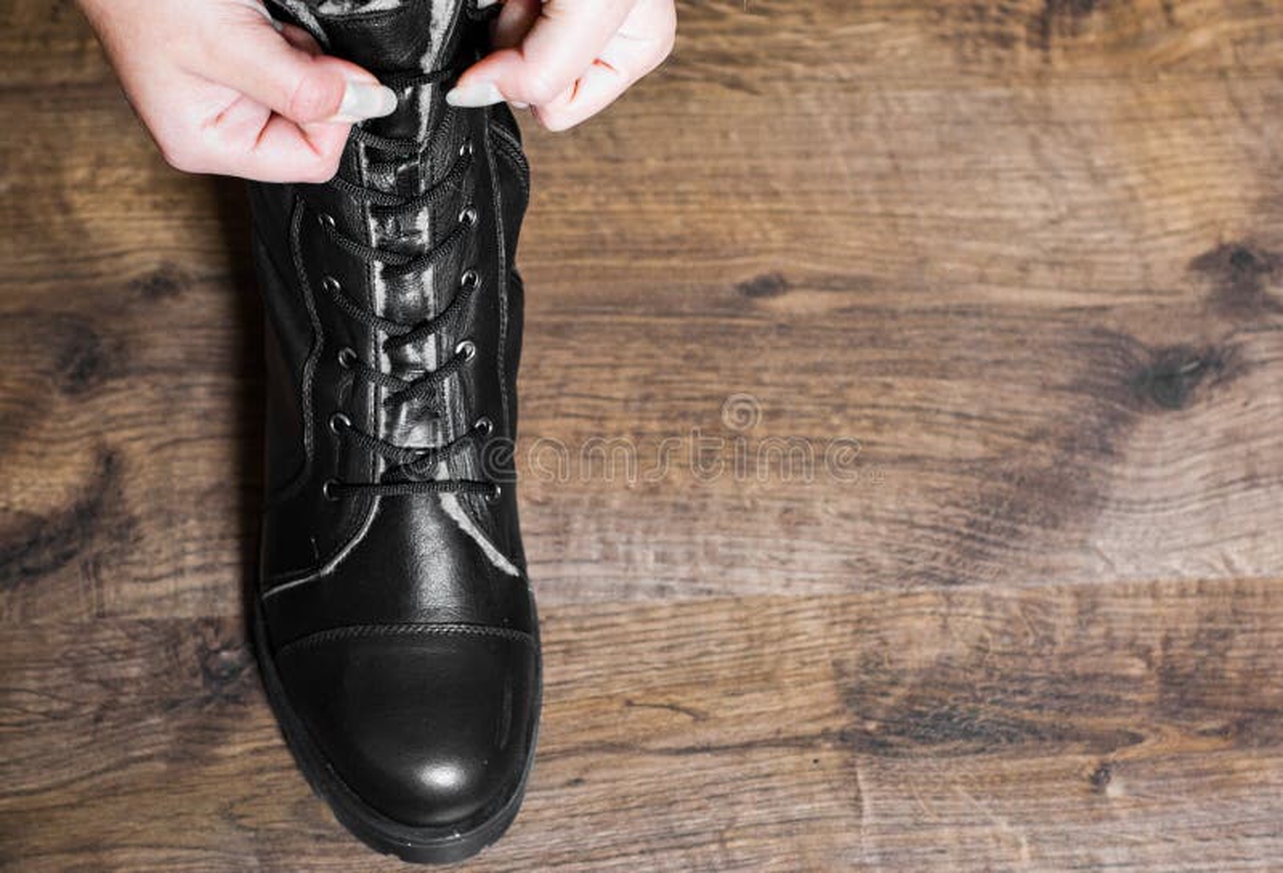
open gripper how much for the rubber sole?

9.8 centimeters

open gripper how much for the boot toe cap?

9.0 centimeters

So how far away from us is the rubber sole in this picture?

63.3 centimeters

